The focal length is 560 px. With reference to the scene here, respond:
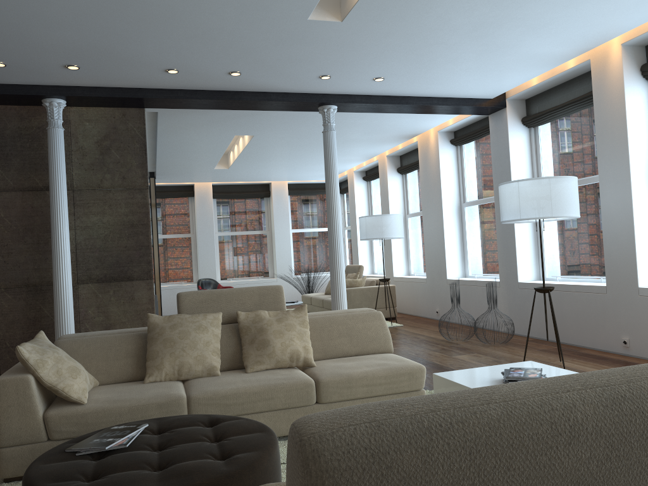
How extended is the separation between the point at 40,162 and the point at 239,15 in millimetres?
3013

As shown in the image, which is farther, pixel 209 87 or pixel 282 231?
pixel 282 231

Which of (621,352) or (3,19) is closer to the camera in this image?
(3,19)

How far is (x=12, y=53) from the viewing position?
4.72 m

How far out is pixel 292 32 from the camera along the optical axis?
182 inches

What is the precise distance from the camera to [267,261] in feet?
45.2

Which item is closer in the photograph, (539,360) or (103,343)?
(103,343)

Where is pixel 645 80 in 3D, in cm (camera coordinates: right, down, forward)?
(311, -158, 543)

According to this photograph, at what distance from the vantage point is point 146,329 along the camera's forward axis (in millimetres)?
3998

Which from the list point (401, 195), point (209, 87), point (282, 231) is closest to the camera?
point (209, 87)

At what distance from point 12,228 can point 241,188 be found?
796 cm

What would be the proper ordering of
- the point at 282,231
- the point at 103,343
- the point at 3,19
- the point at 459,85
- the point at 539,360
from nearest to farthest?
the point at 103,343
the point at 3,19
the point at 539,360
the point at 459,85
the point at 282,231

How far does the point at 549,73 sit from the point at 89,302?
567cm

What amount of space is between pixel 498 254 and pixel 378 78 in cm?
296

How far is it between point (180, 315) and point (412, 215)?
285 inches

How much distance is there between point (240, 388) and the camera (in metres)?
3.41

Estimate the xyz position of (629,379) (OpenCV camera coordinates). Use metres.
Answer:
(0.44, 0.20, 0.81)

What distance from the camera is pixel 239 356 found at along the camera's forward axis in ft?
12.9

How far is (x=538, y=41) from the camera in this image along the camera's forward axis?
16.9 ft

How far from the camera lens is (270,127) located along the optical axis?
7901 millimetres

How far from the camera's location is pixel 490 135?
7487 mm

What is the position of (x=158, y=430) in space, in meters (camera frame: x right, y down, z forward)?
(-0.80, 0.91, 2.72)

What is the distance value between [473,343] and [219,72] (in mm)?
4195
